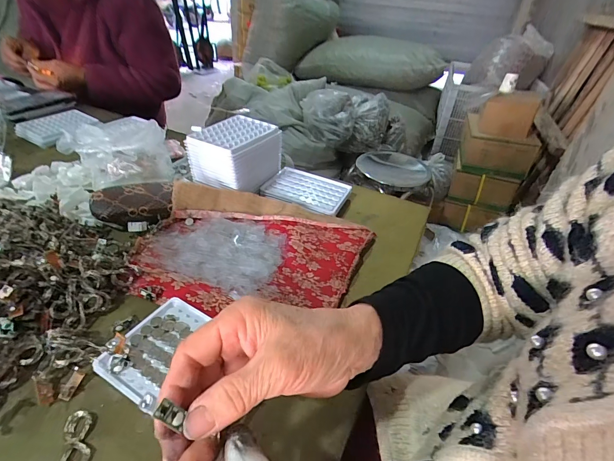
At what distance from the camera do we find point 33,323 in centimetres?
32.1

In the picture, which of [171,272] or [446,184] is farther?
[446,184]

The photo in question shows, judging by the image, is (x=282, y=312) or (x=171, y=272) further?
(x=171, y=272)

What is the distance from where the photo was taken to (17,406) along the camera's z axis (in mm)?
276

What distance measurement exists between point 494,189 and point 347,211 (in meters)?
1.361

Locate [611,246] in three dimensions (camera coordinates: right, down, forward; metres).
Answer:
(0.178, 0.009, 0.192)

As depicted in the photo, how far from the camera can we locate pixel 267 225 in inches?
18.34

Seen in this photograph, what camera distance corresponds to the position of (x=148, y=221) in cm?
45.9

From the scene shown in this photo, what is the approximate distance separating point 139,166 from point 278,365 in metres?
0.439

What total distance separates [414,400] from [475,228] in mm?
1455

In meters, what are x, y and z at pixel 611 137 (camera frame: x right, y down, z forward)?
(0.967, -0.296, 1.044)

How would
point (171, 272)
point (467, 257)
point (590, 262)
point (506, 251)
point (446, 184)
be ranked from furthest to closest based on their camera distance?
1. point (446, 184)
2. point (171, 272)
3. point (467, 257)
4. point (506, 251)
5. point (590, 262)

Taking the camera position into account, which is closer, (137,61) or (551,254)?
(551,254)

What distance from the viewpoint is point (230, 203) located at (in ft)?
1.601

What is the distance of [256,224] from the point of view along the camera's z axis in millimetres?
467

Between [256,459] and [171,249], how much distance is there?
12.02 inches

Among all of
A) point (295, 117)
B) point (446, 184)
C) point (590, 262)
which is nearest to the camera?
point (590, 262)

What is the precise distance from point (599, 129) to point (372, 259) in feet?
3.793

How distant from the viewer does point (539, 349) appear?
0.645 ft

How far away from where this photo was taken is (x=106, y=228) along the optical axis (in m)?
0.454

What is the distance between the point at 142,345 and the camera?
30.6 cm

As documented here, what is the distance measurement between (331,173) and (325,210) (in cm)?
139.5

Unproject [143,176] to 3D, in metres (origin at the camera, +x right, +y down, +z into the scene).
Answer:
(-0.253, -0.084, 0.511)
